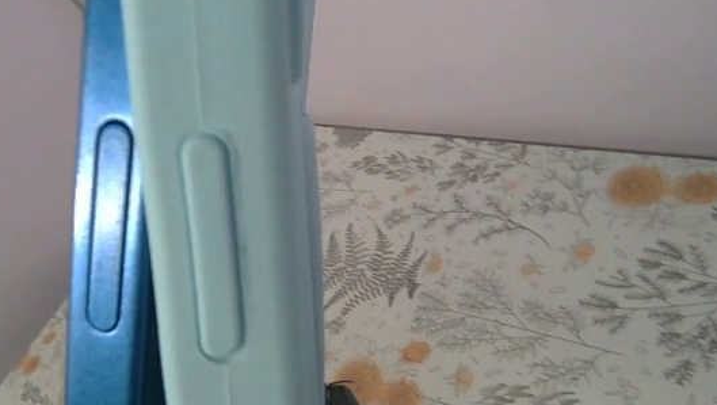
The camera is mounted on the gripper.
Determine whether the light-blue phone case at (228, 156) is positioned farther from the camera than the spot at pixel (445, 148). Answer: No.
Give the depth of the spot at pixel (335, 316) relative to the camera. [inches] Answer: Roughly 20.5 inches.
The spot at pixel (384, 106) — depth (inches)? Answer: Estimated at 24.6 inches.
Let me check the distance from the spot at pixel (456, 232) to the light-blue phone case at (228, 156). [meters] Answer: Looks like 0.489 meters.
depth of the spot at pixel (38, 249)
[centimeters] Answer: Roughly 75.4 centimeters.
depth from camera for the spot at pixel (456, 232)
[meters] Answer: Around 0.521 meters.
